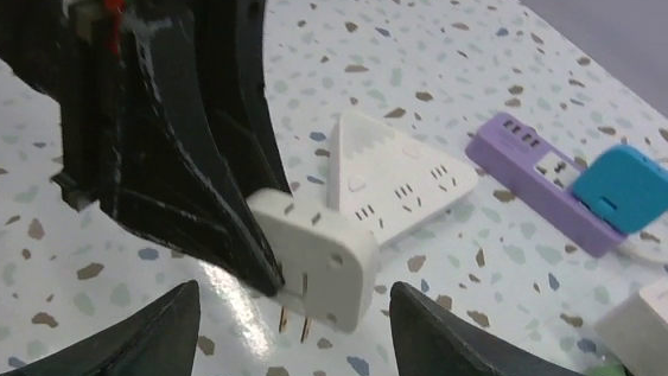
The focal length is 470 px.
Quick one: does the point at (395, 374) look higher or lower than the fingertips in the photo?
lower
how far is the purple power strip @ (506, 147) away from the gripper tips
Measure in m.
0.357m
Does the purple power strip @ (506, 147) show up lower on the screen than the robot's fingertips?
no
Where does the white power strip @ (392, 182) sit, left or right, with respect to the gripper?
right
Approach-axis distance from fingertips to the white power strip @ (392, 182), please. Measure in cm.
20.2cm
